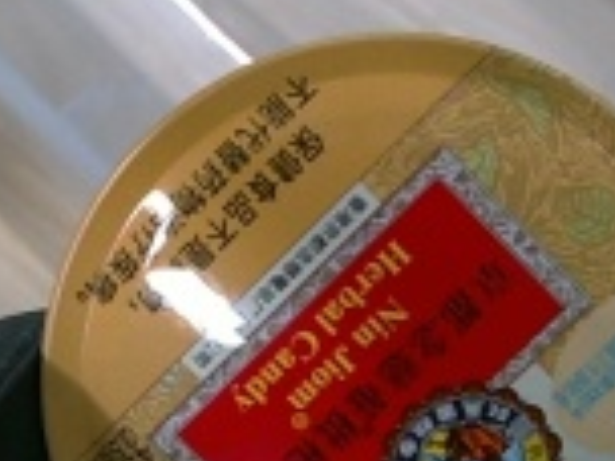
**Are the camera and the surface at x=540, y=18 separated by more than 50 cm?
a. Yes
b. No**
b. No

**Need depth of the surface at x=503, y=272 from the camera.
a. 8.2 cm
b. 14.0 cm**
a. 8.2 cm

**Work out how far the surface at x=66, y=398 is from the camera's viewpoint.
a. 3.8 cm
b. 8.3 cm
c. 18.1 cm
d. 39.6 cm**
b. 8.3 cm

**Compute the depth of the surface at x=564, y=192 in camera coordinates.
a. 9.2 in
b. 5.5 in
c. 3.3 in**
c. 3.3 in

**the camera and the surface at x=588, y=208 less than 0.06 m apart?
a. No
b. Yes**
a. No

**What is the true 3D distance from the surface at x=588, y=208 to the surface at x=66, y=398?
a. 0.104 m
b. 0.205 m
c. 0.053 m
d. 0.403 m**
c. 0.053 m

